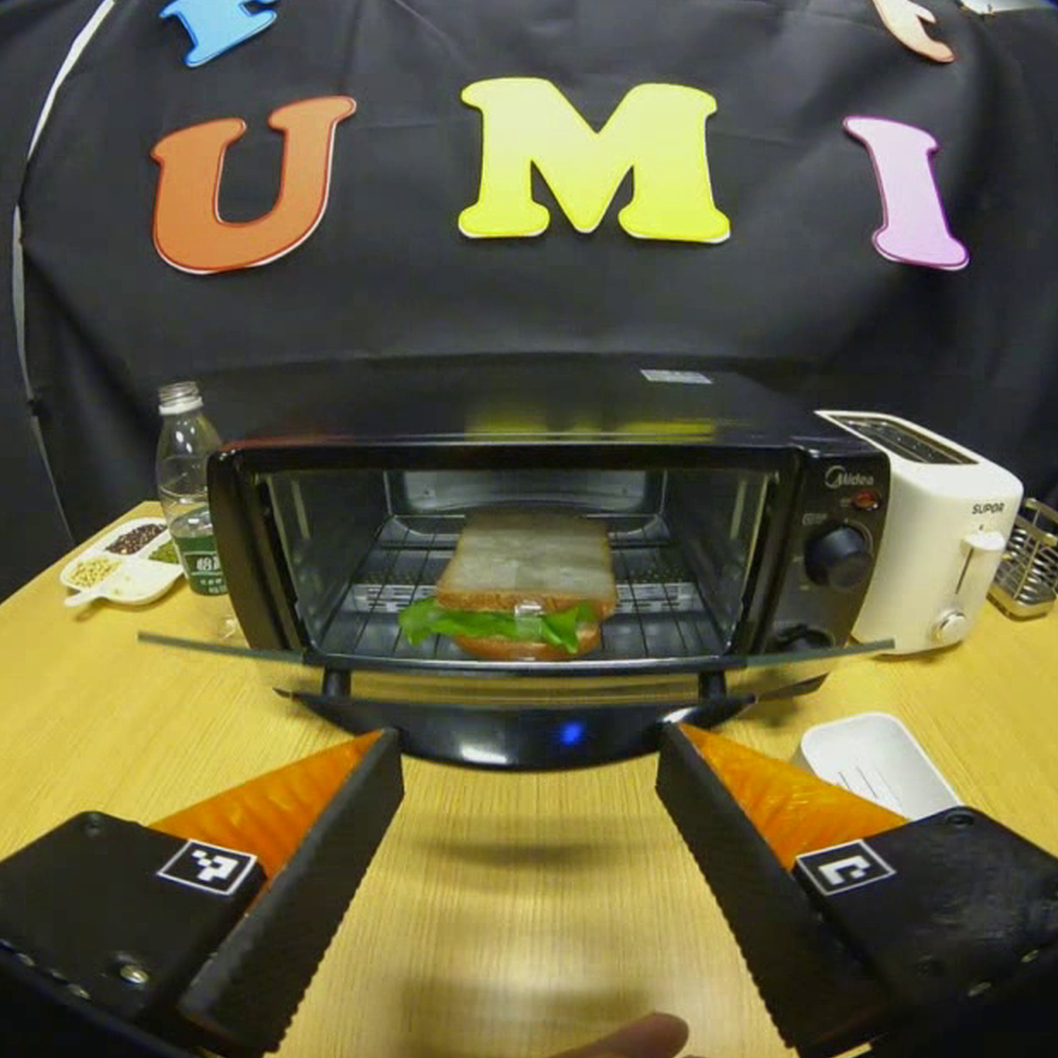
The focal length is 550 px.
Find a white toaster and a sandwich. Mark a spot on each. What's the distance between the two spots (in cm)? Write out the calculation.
White toaster: at (952, 492), depth: about 27.9 cm
Sandwich: at (519, 603), depth: about 29.0 cm
Gap in the image plane: about 28.6 cm
Depth gap = 29.0 - 27.9 = 1.1 cm
Total distance = sqrt(gap in the image plane^2 + depth gap^2) = sqrt(28.6^2 + 1.1^2) = 28.6 cm
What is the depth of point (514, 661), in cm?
28.8
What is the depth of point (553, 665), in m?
0.287
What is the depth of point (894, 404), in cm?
64.5
